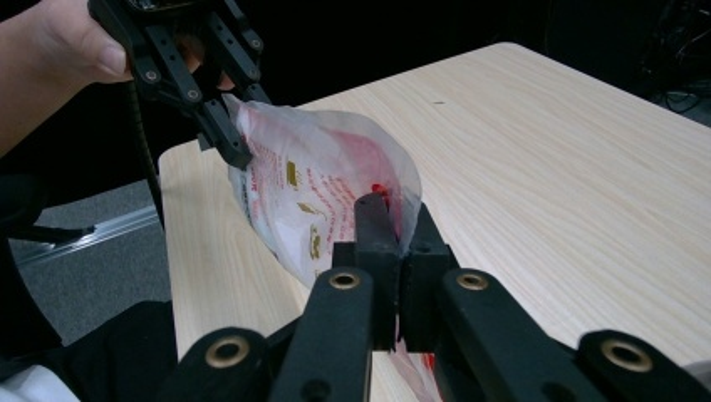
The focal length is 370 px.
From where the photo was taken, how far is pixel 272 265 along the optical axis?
33.7 centimetres

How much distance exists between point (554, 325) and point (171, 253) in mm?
346

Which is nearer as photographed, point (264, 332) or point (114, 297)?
point (264, 332)

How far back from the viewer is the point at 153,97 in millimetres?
204

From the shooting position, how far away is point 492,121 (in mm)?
463

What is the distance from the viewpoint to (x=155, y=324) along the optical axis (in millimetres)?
388

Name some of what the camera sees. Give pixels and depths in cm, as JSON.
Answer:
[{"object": "bag", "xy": [324, 201], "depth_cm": 16.6}]

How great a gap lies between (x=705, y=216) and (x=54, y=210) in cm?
174.9

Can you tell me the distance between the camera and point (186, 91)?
0.202 meters

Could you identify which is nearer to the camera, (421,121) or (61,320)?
(421,121)

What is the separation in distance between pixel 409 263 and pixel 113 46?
0.211 metres

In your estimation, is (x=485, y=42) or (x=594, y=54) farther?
(x=485, y=42)

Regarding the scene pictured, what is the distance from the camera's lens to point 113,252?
118.2 cm

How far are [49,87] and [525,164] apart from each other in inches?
17.68

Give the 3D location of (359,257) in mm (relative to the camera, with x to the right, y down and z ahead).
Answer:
(1, 12, 80)

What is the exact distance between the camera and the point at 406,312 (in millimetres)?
81

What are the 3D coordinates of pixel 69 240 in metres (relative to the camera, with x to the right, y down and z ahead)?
(-0.962, 0.135, 1.218)

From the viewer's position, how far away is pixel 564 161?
0.396 meters
